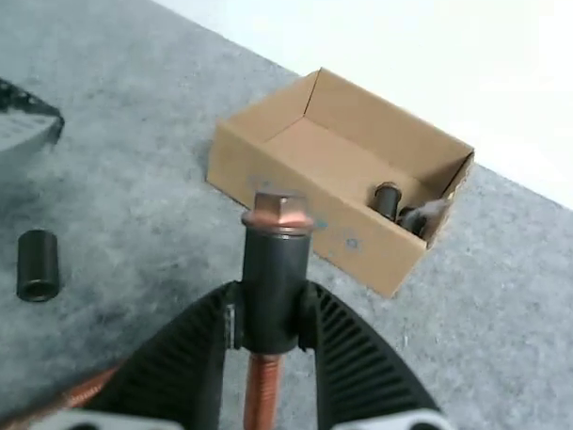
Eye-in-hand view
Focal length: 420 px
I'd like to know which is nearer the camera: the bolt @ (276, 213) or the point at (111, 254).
The bolt @ (276, 213).
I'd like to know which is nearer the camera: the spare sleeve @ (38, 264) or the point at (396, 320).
The spare sleeve @ (38, 264).
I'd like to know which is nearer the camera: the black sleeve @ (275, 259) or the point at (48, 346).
The black sleeve @ (275, 259).
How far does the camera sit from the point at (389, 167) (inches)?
15.0 in.
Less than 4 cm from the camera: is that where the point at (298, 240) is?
Nope.
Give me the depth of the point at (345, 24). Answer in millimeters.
431 mm.
